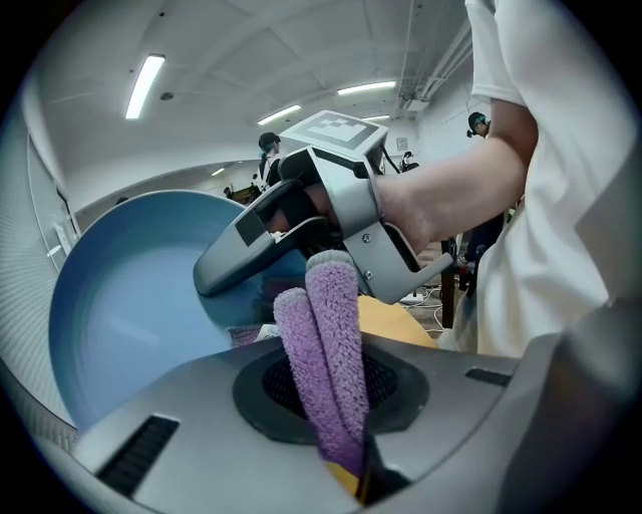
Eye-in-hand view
<question>Give me the depth of the spot at x=310, y=113. Measure in meters. Tell me briefly.</question>
<answer>Estimated at 4.31 meters.</answer>
<question>quick q: the spot at x=394, y=333 under 0.15 meters from the cam?</question>
<answer>no</answer>
<question>Figure out whether the spot at x=368, y=325 or the spot at x=230, y=138 is nearer the camera. Tell me briefly.</question>
<answer>The closer one is the spot at x=368, y=325.</answer>
<question>Give the depth of the spot at x=409, y=319 relative to the camera. Measure in meters. Tell me briefly.</question>
<answer>0.34 meters, roughly.</answer>
<question>I'd like to know the distance between the spot at x=394, y=333 and the spot at x=310, y=113. Measure in meters. Tell me briefly.</question>
<answer>The distance is about 6.68 meters.</answer>
<question>Please give distance of the spot at x=447, y=314 from the spot at x=382, y=317. Measure in meters. Tell me briefly.</question>
<answer>It's about 0.17 meters.</answer>
